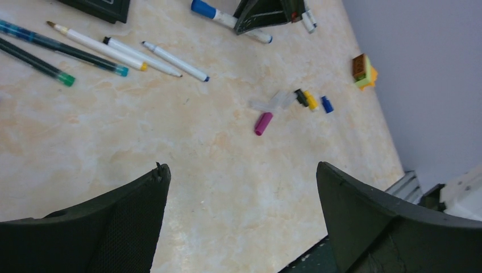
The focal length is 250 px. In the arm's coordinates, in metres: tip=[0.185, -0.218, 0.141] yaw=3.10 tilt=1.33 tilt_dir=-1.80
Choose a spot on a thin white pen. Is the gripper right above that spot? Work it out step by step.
Thin white pen: pixel (109, 41)
Going straight down, the gripper lands at: (164, 195)
Offset right in the image ≈ -0.082 m
Offset up in the image ≈ 0.141 m
Image right, in the arm's axes = (cos(yaw), sin(yaw)) = (cos(3.10), sin(3.10)) = (-0.999, 0.042)
Image up, in the arm's axes = (-sin(yaw), cos(yaw)) = (-0.042, -0.999)
Move = offset right · image right + offset up · image up = -0.082 · (-0.999, 0.042) + 0.141 · (-0.042, -0.999) = (0.076, -0.144) m
Target = tip + move = (0.185, -0.218) + (0.076, -0.144) = (0.261, -0.362) m
Distance to move = √(0.076² + (-0.144)²) = 0.163 m
Lined up (within 0.02 m)? 0.163 ≥ 0.02, so no
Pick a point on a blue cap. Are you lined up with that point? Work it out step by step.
Blue cap: pixel (210, 11)
Going straight down, the gripper lands at: (164, 195)
Offset right in the image ≈ 0.019 m
Offset up in the image ≈ 0.243 m
Image right, in the arm's axes = (cos(yaw), sin(yaw)) = (cos(3.10), sin(3.10)) = (-0.999, 0.042)
Image up, in the arm's axes = (-sin(yaw), cos(yaw)) = (-0.042, -0.999)
Move = offset right · image right + offset up · image up = 0.019 · (-0.999, 0.042) + 0.243 · (-0.042, -0.999) = (-0.029, -0.242) m
Target = tip + move = (0.185, -0.218) + (-0.029, -0.242) = (0.156, -0.460) m
Distance to move = √((-0.029)² + (-0.242)²) = 0.244 m
Lined up (within 0.02 m)? 0.244 ≥ 0.02, so no
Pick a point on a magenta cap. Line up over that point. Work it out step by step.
Magenta cap: pixel (266, 116)
Going straight down, the gripper lands at: (164, 195)
Offset right in the image ≈ 0.130 m
Offset up in the image ≈ 0.126 m
Image right, in the arm's axes = (cos(yaw), sin(yaw)) = (cos(3.10), sin(3.10)) = (-0.999, 0.042)
Image up, in the arm's axes = (-sin(yaw), cos(yaw)) = (-0.042, -0.999)
Move = offset right · image right + offset up · image up = 0.130 · (-0.999, 0.042) + 0.126 · (-0.042, -0.999) = (-0.135, -0.120) m
Target = tip + move = (0.185, -0.218) + (-0.135, -0.120) = (0.050, -0.338) m
Distance to move = √((-0.135)² + (-0.120)²) = 0.181 m
Already lined up (within 0.02 m)? 0.181 ≥ 0.02, so no
